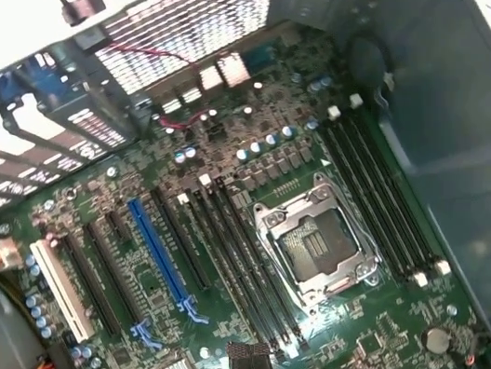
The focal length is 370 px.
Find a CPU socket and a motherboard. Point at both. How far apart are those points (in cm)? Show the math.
CPU socket: at (322, 252), depth ~ 29.8 cm
Motherboard: at (266, 222), depth ~ 29.4 cm
Difference across the image ~ 5.2 cm
Depth difference = 29.8 - 29.4 = 0.4 cm
Straight-line distance = sqrt(difference across the image**2 + depth difference**2) = sqrt(5.2**2 + 0.4**2) = 5.2 cm
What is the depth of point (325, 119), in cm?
29.0
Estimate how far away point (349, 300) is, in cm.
29.8
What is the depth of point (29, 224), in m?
0.300
